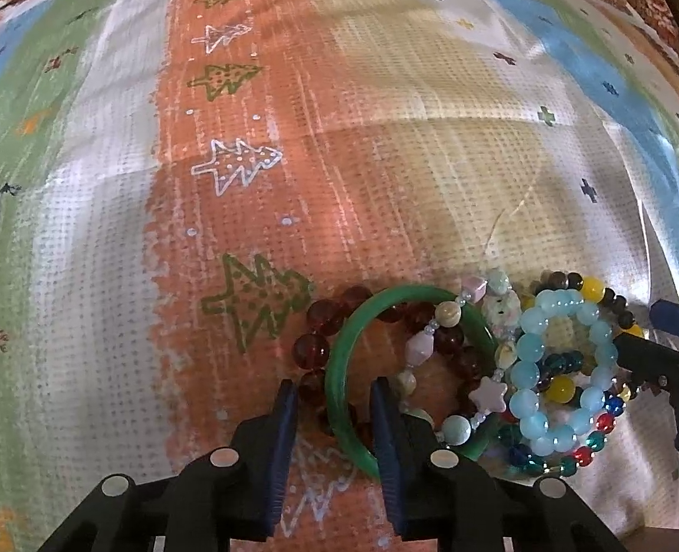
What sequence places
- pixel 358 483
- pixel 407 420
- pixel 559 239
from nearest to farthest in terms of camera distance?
1. pixel 407 420
2. pixel 358 483
3. pixel 559 239

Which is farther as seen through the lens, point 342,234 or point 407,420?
point 342,234

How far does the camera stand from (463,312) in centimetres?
12.8

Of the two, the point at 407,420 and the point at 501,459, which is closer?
the point at 407,420

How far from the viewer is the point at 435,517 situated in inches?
2.27

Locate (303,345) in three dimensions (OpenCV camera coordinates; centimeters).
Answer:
(-1.3, 2.4, 12.6)

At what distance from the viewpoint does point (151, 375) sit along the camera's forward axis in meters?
0.12

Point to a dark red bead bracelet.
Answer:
[310, 351]

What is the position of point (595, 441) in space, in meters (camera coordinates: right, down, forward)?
(0.114, 0.070, 0.118)

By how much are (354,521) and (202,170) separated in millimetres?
159

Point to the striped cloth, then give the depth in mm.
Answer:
(91, 209), 141 mm

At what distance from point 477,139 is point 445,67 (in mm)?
68

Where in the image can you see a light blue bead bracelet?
(528, 351)

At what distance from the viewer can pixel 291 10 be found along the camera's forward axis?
21.9 centimetres

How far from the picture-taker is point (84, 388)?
110mm

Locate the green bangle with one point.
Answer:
(386, 298)

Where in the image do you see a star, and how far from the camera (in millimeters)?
(489, 395), 115 millimeters

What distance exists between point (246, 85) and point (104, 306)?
0.14m

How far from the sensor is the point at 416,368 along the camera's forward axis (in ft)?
0.43

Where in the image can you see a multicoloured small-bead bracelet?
[584,451]

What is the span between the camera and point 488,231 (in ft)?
0.51

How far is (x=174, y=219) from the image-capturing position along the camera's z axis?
14.3cm

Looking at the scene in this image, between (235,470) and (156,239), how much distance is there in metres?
0.11
